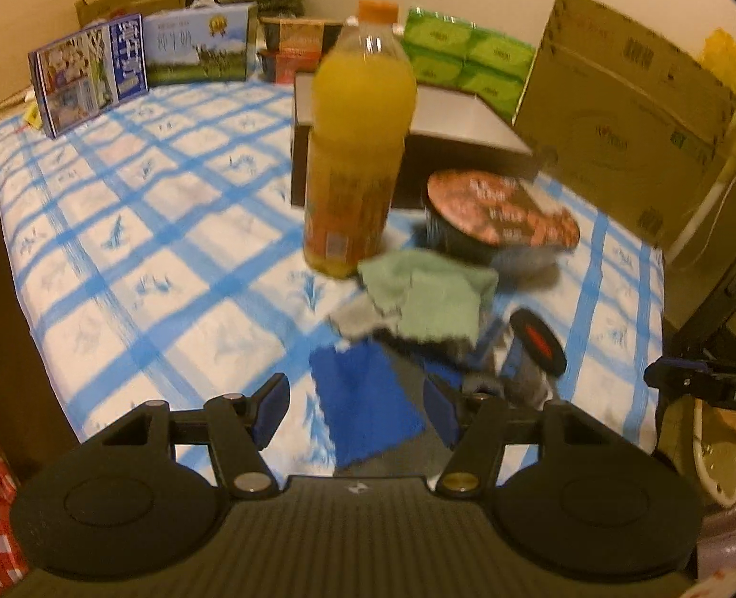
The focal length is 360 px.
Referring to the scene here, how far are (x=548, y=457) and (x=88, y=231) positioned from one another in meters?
0.51

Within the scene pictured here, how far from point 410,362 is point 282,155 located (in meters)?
0.39

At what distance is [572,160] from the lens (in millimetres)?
600

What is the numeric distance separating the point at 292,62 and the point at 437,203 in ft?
2.06

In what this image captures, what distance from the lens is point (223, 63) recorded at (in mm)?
675

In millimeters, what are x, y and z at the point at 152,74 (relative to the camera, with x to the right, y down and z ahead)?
(-546, -572, 644)

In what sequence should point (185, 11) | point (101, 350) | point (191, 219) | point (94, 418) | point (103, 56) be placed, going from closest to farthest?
point (94, 418), point (101, 350), point (191, 219), point (103, 56), point (185, 11)

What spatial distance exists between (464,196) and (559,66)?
0.44 metres

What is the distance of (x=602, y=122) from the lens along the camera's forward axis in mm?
509

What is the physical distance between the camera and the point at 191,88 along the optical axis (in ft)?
2.21

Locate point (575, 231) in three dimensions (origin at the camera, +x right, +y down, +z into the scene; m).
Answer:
(0.262, -0.083, 0.387)

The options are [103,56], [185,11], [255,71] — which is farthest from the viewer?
[255,71]

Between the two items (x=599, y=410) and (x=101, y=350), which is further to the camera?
(x=599, y=410)

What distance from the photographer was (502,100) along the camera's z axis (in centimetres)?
61.4

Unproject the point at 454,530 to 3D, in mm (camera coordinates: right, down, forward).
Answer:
(14, 38, 48)

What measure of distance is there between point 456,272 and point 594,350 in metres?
0.22

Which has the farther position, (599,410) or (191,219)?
(191,219)

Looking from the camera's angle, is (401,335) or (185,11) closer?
(401,335)

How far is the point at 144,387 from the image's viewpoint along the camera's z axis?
0.26 meters

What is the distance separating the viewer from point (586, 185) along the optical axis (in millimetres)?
610

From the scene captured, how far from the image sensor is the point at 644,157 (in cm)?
48.7

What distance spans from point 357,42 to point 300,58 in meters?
0.62

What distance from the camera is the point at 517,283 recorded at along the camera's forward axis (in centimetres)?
42.9
